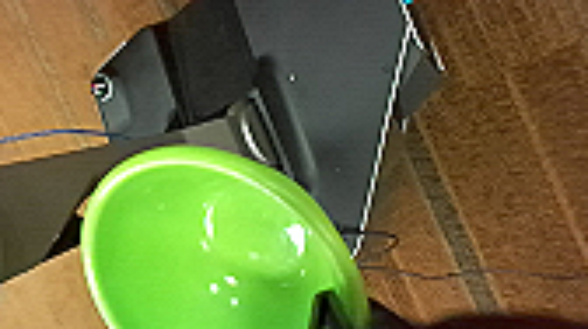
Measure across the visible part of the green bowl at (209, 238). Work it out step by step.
Physical size: about 11.8 cm
Edges: (82, 238), (341, 238)
Apparent size = 341 - 82 = 259 px
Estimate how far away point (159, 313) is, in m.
0.15
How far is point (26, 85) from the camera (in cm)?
131.8
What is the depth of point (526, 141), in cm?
63.2
